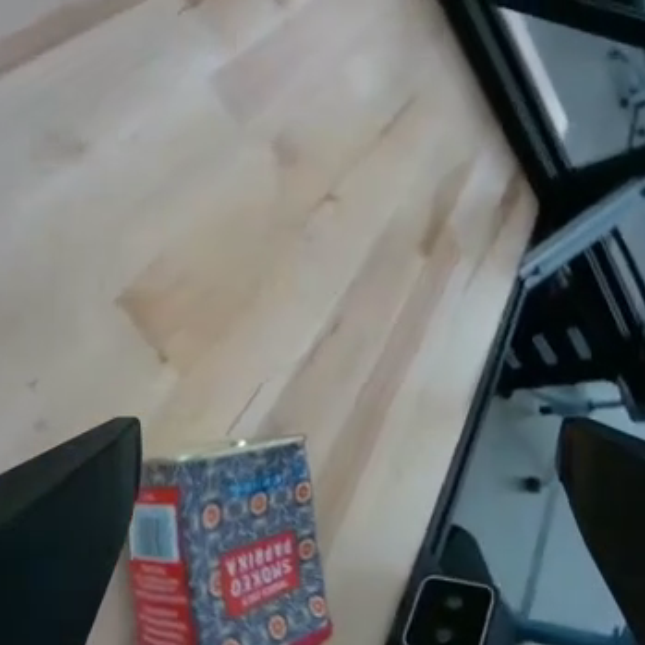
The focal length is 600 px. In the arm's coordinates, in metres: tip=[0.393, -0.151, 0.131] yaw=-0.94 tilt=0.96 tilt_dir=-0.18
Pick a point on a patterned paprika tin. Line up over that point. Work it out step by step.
Patterned paprika tin: at (228, 577)
Going straight down, the gripper lands at: (34, 464)
Error right in the picture ≈ 0.053 m
Error up in the picture ≈ -0.038 m
Picture right, in the arm's axes = (cos(yaw), sin(yaw)) = (cos(-0.94), sin(-0.94)) = (0.590, -0.808)
Picture up, in the arm's axes = (-sin(yaw), cos(yaw)) = (0.808, 0.590)
Move = error right × picture right + error up × picture up = 0.053 × (0.590, -0.808) + (-0.038) × (0.808, 0.590) = (0.001, -0.065) m
Goal = tip + move = (0.393, -0.151) + (0.001, -0.065) = (0.394, -0.216) m
Length of the move = √(0.001² + (-0.065)²) = 0.065 m
Lined up already (within 0.02 m)? 0.065 ≥ 0.02, so no
